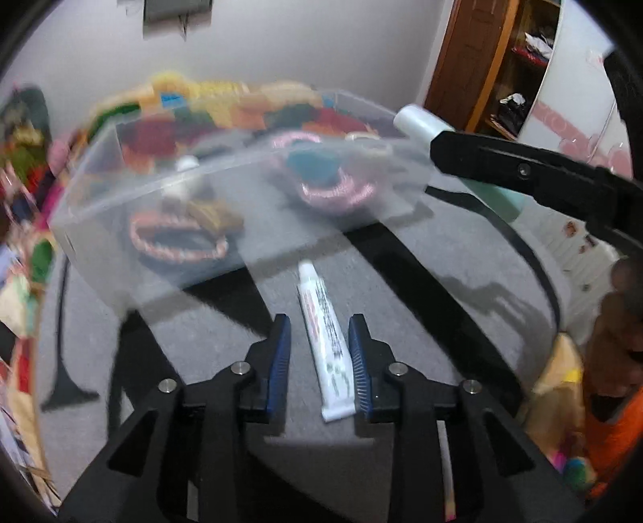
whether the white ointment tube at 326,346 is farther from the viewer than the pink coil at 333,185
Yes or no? No
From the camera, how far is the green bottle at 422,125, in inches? Looks like 3.5 in.
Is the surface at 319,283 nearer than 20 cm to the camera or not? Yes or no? Yes
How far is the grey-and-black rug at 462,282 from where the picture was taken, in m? 0.163 m.
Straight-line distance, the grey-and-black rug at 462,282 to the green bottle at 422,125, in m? Estimated: 0.122 m.
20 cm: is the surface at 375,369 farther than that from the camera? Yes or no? No
